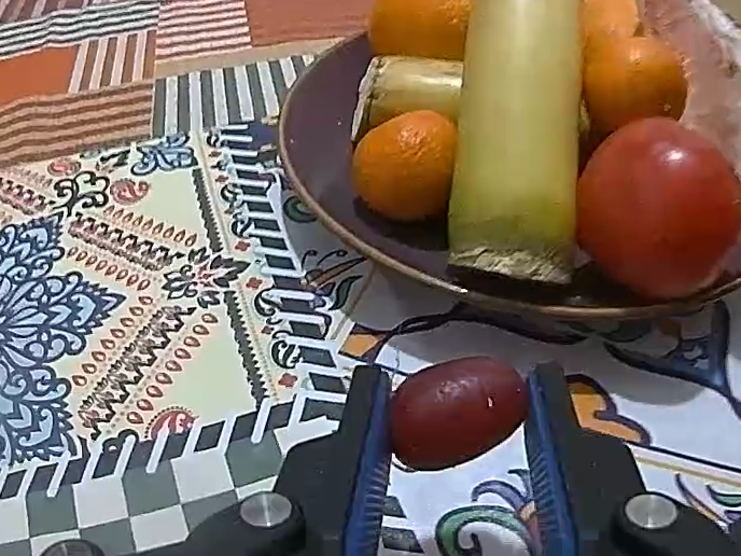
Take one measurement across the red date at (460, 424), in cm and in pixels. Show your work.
Physical span ≈ 1.9 cm
Edge pixels: (447, 361), (468, 463)
Span in pixels = sqrt((468 - 447)^2 + (463 - 361)^2) = 104 px
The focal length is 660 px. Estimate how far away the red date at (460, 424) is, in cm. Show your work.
Distance = focal length * physical span / span in pixels = 660 * 1.9 / 104 = 12.1 cm
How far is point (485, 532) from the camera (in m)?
0.150
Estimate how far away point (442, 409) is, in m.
0.113
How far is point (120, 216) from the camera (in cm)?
22.4
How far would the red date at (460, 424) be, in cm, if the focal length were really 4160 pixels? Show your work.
Distance = focal length * physical span / span in pixels = 4160 * 1.9 / 104 = 76.0 cm
